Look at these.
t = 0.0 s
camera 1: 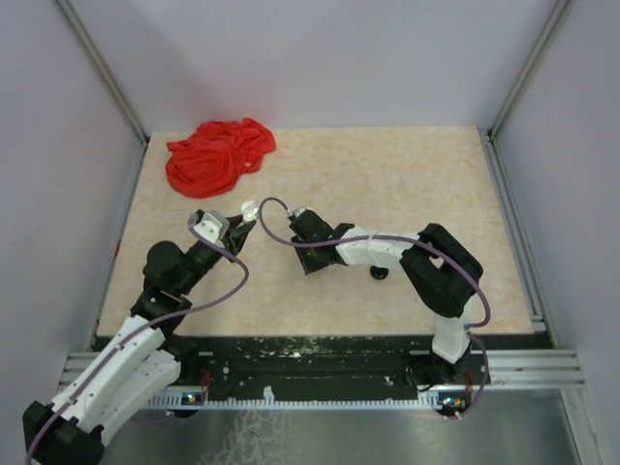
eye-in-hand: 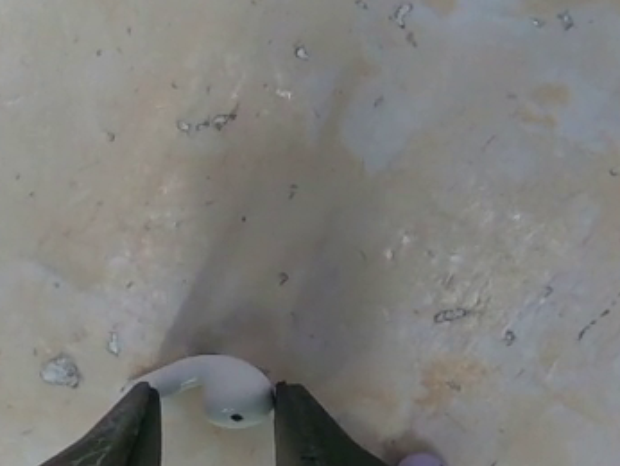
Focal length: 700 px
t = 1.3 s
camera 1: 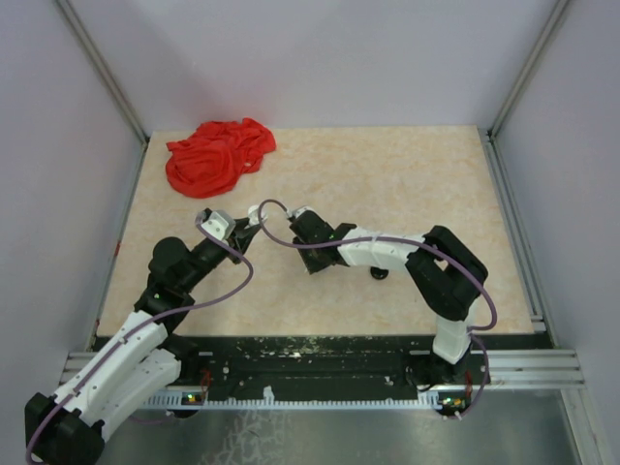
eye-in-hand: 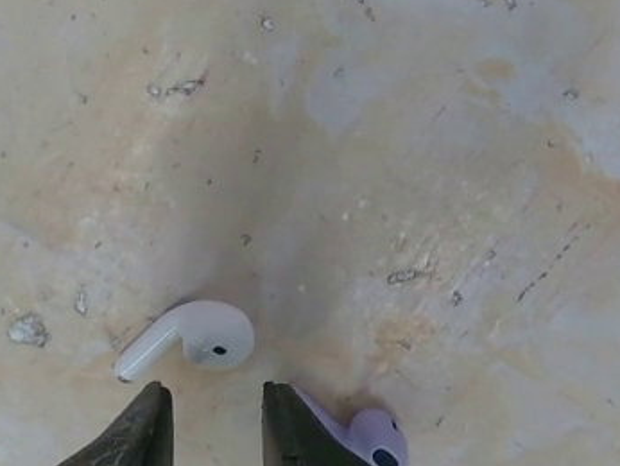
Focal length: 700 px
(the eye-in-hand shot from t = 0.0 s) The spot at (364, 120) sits 14 cm from the camera.
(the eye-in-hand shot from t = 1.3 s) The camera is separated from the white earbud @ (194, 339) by 15 cm.
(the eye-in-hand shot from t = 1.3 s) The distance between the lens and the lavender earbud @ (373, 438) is 15 cm.
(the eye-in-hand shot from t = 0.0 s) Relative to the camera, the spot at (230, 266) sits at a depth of 14 cm.
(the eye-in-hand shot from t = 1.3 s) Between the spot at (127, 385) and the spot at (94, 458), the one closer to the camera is the spot at (94, 458).
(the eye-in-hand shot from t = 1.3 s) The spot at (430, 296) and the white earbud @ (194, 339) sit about 5 cm from each other.
